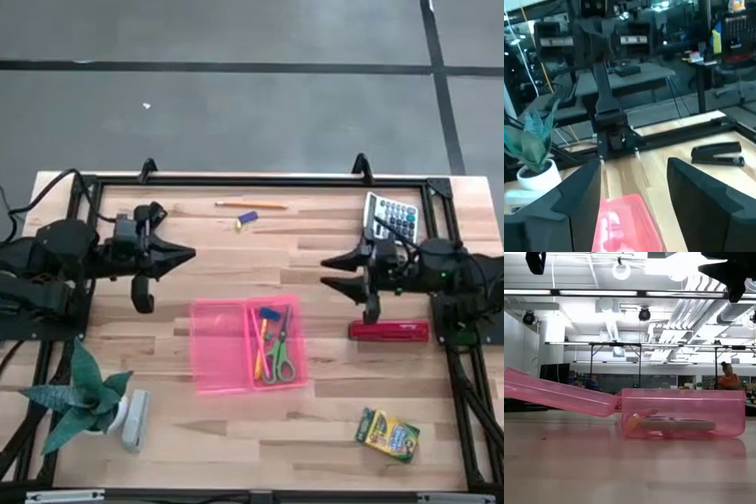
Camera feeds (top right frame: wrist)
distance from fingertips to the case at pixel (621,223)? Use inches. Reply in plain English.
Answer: The case at pixel (621,223) lies roughly 14.8 in from the fingertips.
